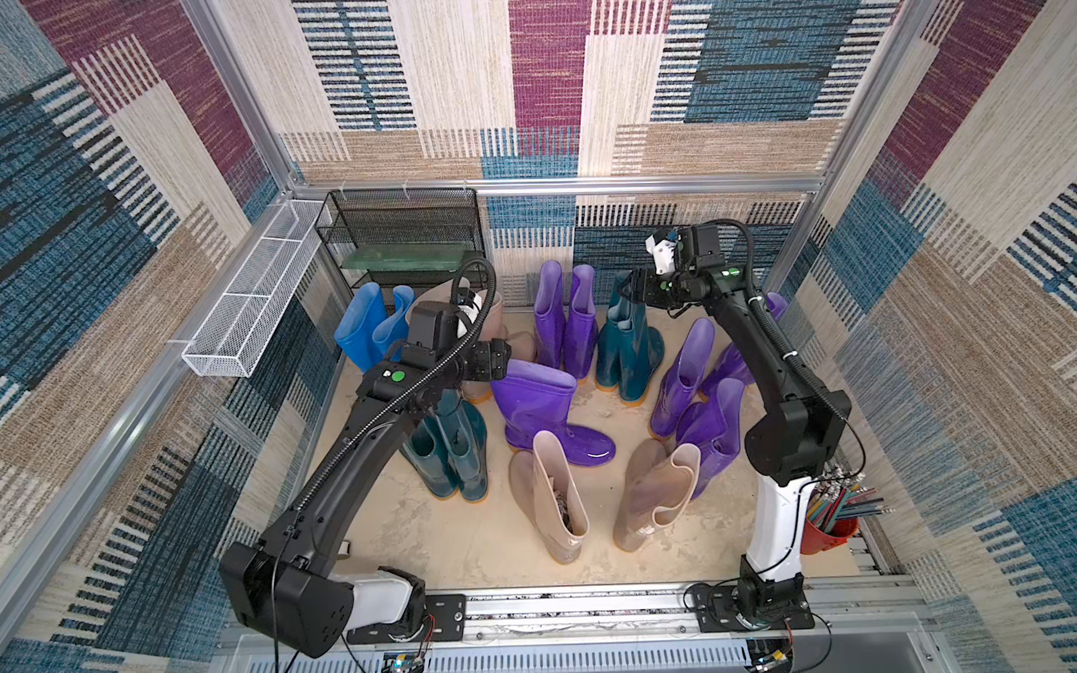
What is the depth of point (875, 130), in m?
0.843
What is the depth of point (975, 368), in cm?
65.3
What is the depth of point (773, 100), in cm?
84.2
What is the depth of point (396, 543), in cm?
83.7
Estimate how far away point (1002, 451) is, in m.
0.619
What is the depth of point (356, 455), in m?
0.456
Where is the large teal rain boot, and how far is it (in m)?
(468, 452), 0.664 m
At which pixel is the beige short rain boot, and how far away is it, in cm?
(542, 474), 63.9 cm
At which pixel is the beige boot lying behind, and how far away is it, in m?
(671, 478), 0.654 m
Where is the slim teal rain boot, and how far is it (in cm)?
(429, 455), 66.4 cm
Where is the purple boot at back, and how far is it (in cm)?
(581, 331), 88.2 cm
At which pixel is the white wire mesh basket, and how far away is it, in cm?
(226, 337), 71.7 cm
